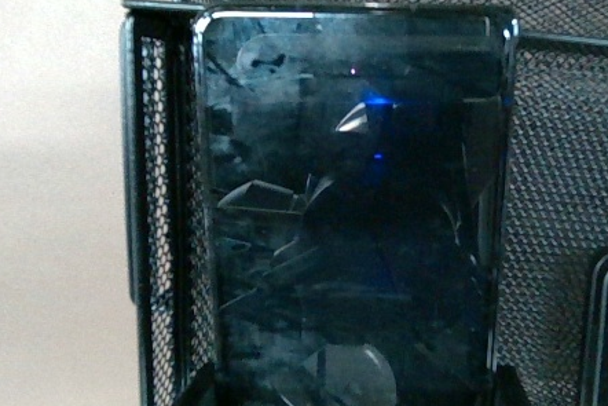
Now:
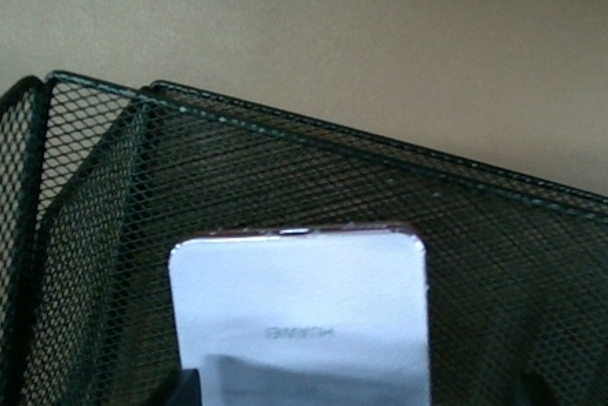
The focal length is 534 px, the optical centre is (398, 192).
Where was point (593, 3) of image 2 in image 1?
out of view
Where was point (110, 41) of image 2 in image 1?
out of view
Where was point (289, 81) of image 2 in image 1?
out of view
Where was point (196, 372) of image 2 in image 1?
on the gripper
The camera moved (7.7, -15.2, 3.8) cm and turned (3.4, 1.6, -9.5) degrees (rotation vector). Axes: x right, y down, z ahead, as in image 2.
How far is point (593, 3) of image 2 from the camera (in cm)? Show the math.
Same point in image 1: out of view, so can't triangulate
Depth ≈ 22.2 cm
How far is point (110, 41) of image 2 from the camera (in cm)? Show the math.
Same point in image 1: out of view, so can't triangulate
Depth ≈ 22.2 cm
